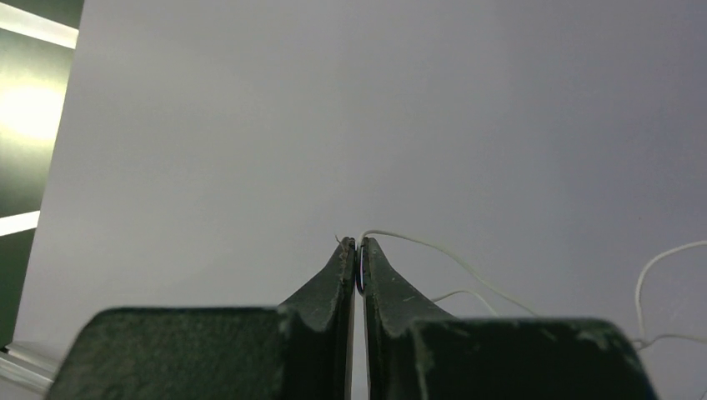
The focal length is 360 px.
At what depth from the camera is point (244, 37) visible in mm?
431

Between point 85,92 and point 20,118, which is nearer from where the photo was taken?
point 85,92

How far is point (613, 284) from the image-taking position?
1.449ft

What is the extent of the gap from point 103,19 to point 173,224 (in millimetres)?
273

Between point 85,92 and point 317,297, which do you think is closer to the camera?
point 317,297

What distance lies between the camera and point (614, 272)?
438mm

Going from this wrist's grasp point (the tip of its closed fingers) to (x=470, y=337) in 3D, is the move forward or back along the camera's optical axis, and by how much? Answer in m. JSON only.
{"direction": "back", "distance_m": 0.116}

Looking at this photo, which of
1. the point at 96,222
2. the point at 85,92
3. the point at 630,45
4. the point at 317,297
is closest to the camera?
the point at 317,297

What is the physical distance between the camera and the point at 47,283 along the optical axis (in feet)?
1.754

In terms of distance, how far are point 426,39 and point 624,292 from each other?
1.283 ft

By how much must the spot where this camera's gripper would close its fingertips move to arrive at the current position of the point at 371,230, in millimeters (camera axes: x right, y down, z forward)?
(15, 19, 309)

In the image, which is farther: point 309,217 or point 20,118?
point 20,118

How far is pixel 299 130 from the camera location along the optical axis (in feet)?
1.461

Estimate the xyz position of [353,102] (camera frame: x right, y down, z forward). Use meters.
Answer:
(-0.008, -0.116, 0.431)

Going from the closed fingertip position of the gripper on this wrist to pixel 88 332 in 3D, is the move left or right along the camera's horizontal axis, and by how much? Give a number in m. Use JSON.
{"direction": "left", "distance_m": 0.026}

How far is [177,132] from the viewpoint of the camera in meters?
0.465

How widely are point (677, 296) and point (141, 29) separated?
73.9 centimetres

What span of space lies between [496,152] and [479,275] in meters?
0.157

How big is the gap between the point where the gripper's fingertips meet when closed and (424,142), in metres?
0.305

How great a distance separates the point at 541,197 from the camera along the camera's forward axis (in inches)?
16.90

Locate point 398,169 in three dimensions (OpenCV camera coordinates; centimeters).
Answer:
(4.8, -3.7, 44.1)

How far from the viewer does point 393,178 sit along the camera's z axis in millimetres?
443

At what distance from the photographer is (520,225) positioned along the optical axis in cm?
43.9

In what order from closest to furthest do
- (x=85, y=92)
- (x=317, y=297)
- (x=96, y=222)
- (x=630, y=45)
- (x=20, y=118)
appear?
(x=317, y=297) < (x=630, y=45) < (x=85, y=92) < (x=96, y=222) < (x=20, y=118)

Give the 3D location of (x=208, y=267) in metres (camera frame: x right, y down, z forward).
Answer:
(-0.208, 0.094, 0.496)

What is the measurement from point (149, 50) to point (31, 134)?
1.529 meters

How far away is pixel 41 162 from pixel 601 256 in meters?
2.061
